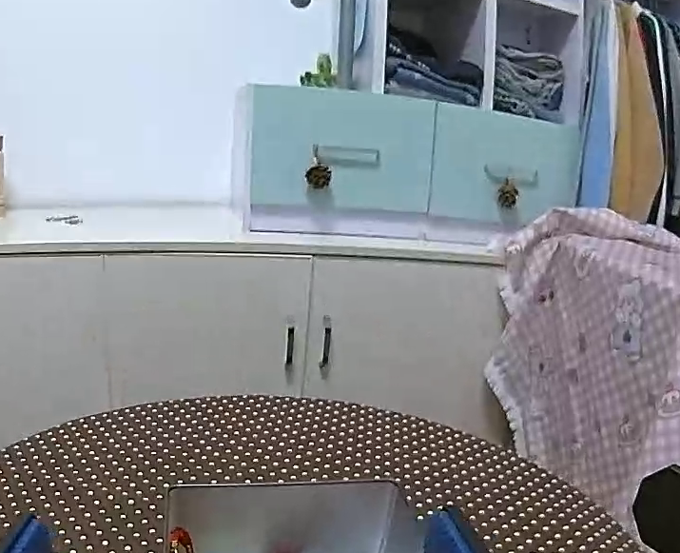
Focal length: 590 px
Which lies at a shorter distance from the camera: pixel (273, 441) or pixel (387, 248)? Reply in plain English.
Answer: Between pixel (273, 441) and pixel (387, 248), the one that comes first in depth is pixel (273, 441).
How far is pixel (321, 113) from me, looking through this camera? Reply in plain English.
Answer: The distance from the camera to pixel (321, 113) comes out to 110.2 centimetres.
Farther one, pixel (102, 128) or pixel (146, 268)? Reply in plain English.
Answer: Between pixel (146, 268) and pixel (102, 128), the one that lies farther from the camera is pixel (102, 128).
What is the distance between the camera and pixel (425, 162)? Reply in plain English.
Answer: Pixel (425, 162) lies at roughly 118.0 centimetres from the camera.
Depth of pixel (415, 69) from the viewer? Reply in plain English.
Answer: The estimated depth of pixel (415, 69) from the camera is 114.4 centimetres.
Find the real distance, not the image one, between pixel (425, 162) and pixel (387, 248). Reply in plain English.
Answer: The distance of pixel (425, 162) from pixel (387, 248) is about 21.6 centimetres.
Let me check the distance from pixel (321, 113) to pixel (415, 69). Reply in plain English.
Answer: Measured in 3D, the distance from pixel (321, 113) to pixel (415, 69) is 22.4 centimetres.
